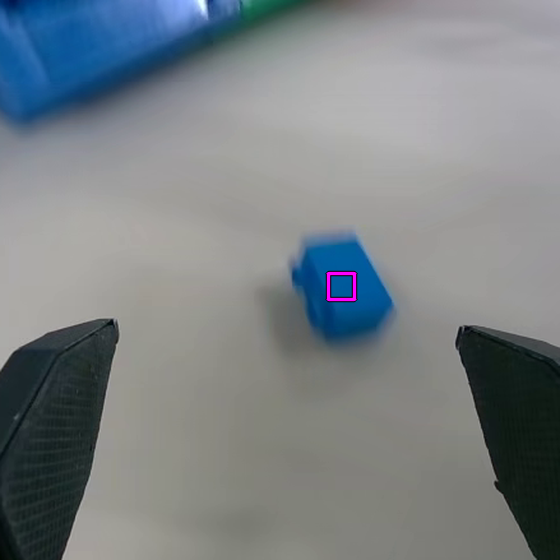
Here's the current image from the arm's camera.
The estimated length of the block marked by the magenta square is four centimetres.
